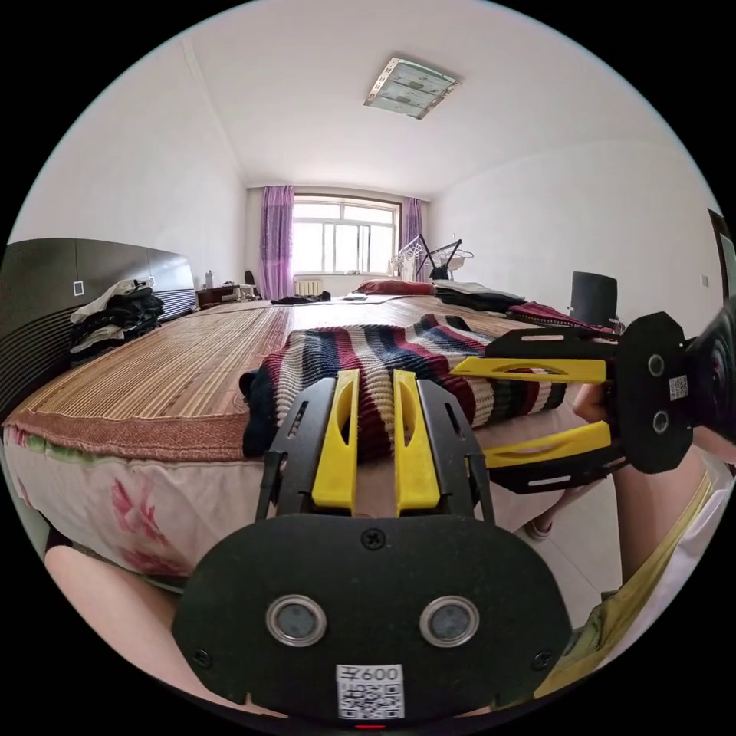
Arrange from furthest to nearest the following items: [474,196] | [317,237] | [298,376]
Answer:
[317,237] > [474,196] > [298,376]

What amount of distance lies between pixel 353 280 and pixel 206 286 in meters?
3.77

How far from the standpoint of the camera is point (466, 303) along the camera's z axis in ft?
3.63

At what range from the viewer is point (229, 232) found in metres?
3.29

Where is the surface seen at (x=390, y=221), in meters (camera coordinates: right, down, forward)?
(0.583, -4.323, 5.189)

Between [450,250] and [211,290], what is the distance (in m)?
4.42

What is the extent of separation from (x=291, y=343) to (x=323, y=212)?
5.94 metres

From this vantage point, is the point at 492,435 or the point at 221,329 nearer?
the point at 492,435

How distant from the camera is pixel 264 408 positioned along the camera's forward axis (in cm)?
21.1

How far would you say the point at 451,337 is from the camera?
15.84 inches

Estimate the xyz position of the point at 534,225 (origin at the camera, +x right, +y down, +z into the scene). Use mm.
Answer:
(2701, -2437, 2405)

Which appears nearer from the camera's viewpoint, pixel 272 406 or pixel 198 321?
pixel 272 406

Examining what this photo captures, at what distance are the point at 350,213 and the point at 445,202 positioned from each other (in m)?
2.46

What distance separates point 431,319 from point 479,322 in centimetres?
40.4

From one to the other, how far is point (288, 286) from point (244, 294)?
2.15 meters

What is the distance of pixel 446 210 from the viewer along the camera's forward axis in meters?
4.25

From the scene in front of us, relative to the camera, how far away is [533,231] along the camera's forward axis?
2.48 m

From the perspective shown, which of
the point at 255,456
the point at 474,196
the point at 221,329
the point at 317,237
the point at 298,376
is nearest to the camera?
the point at 255,456

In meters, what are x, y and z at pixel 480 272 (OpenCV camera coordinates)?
(2.276, -2.105, 3.833)

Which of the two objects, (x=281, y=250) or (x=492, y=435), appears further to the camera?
(x=281, y=250)

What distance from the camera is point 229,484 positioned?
154mm

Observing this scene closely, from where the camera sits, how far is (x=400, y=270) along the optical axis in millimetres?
4842

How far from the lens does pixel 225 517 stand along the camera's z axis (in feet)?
0.43
